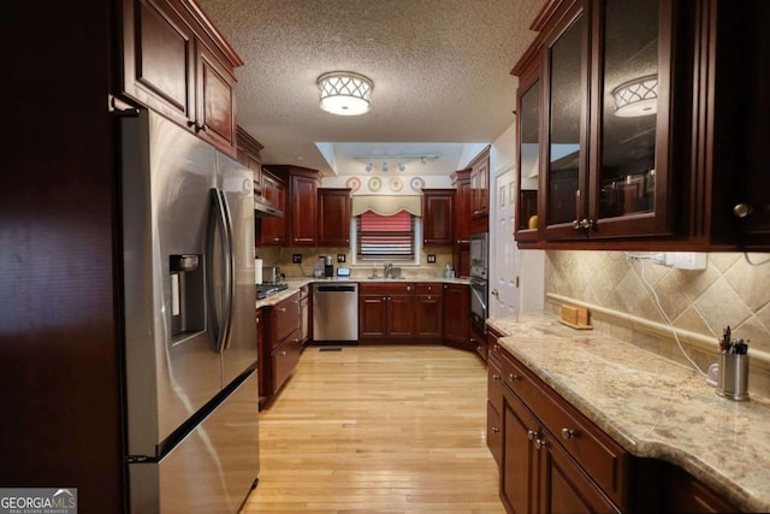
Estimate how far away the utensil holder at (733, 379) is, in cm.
95.0
